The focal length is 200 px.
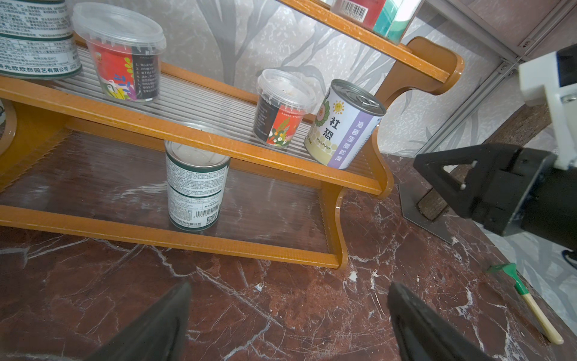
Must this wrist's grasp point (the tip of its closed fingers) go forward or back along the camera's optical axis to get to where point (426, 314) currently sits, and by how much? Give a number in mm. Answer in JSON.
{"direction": "back", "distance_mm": 24}

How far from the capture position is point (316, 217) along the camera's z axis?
41.7 centimetres

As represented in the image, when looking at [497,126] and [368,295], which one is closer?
[368,295]

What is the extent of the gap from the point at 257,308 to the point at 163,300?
0.223 m

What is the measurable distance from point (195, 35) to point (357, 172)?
395 mm

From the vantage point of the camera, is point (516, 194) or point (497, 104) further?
point (497, 104)

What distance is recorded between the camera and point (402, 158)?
2.527 feet

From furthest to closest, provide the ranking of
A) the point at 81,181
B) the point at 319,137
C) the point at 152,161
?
the point at 152,161 > the point at 81,181 > the point at 319,137

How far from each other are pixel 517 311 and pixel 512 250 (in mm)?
259

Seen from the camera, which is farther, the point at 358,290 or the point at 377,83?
the point at 377,83

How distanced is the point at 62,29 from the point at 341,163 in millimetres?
318

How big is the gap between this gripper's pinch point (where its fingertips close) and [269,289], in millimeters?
222

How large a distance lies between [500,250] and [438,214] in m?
0.316

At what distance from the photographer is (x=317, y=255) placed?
1.078ft

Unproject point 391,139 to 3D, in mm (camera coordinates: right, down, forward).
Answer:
(399, -144, 773)

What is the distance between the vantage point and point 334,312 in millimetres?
305

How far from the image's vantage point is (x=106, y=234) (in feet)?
0.800

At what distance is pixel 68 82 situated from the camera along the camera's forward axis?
0.207 meters

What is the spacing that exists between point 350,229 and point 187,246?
12.33 inches

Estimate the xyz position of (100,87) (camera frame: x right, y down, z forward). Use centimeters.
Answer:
(-19.8, -9.2, 21.3)

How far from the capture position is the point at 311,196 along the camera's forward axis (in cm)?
45.2

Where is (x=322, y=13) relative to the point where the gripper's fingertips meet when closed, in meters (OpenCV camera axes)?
(0.027, -0.172, 0.063)

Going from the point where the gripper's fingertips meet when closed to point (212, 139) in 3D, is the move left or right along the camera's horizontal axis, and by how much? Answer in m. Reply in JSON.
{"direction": "left", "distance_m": 0.075}

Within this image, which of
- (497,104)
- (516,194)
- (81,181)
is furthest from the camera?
(497,104)

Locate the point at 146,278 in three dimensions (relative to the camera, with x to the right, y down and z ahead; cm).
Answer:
(-17.4, 11.4, 25.0)

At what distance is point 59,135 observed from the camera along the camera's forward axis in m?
0.331

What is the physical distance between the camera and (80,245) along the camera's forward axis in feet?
0.813
